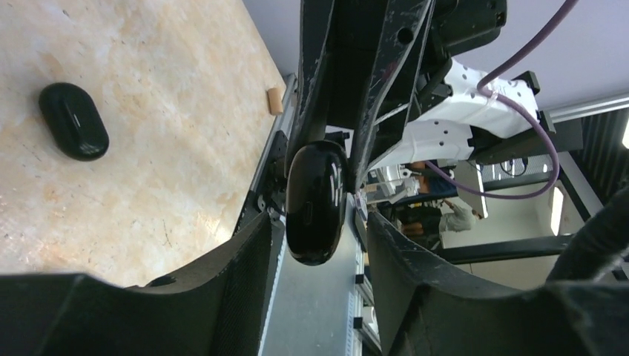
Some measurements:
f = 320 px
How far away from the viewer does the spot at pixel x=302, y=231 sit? 0.126 m.
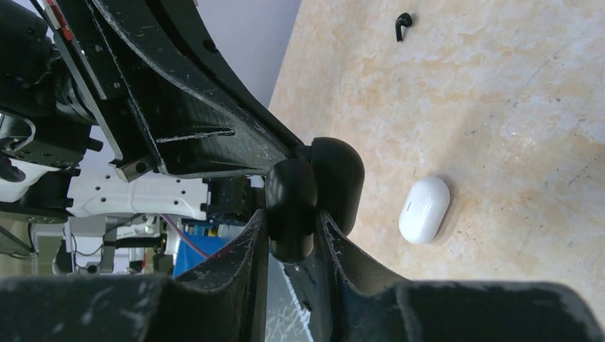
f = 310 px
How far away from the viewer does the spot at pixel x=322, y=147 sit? 0.139 m.
